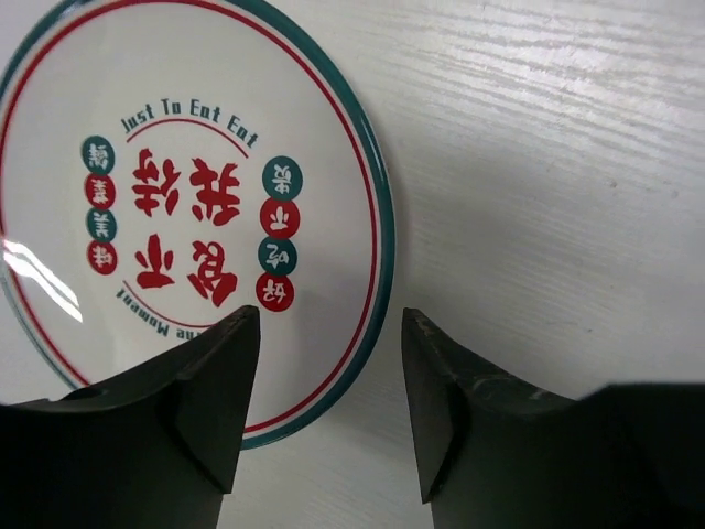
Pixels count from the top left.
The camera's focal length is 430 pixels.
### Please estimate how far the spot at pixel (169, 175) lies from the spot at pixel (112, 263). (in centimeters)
6.0

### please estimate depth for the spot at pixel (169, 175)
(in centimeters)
19.0

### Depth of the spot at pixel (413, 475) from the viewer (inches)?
8.0

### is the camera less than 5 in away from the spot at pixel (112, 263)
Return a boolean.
False

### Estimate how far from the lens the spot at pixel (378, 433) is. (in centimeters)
20.3

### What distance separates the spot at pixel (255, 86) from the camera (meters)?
0.165

